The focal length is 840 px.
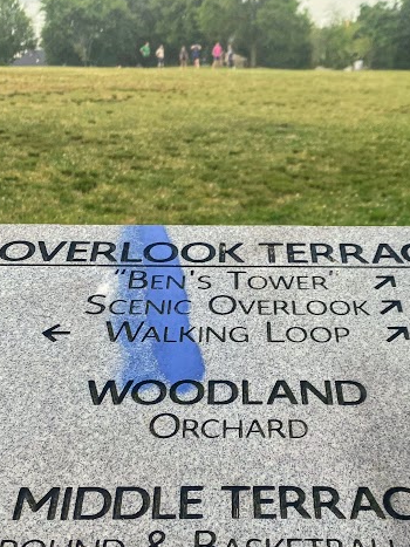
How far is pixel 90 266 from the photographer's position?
14.5 feet

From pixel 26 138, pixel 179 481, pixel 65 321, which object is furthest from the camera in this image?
pixel 26 138

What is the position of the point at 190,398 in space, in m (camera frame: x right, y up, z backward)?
(-0.07, -0.57, -3.81)

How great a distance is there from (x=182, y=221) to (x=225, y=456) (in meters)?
7.77

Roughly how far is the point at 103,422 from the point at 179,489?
1.57ft

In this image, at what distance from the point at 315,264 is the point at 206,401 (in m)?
1.08

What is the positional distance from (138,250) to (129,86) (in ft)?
83.8

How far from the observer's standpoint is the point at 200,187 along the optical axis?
13.1m

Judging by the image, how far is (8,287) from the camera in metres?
4.32

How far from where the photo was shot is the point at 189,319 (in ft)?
13.7

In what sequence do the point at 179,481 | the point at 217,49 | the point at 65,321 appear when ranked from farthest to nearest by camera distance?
1. the point at 217,49
2. the point at 65,321
3. the point at 179,481

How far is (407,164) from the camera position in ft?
48.8

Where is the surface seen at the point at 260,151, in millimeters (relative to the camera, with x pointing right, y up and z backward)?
(1061, 2304, -16085)

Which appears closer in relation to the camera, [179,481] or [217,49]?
[179,481]

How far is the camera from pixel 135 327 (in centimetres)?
410

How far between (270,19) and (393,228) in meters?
61.8

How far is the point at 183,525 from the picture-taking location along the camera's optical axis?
3.35 m

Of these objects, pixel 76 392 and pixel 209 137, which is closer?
pixel 76 392

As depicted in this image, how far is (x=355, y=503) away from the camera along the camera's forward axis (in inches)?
134

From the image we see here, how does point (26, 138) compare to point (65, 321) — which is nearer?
point (65, 321)

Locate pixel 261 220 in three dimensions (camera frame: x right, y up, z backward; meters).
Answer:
(0.77, 0.71, -11.39)

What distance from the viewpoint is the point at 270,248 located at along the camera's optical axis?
4557mm

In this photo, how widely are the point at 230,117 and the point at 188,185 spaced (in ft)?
26.3
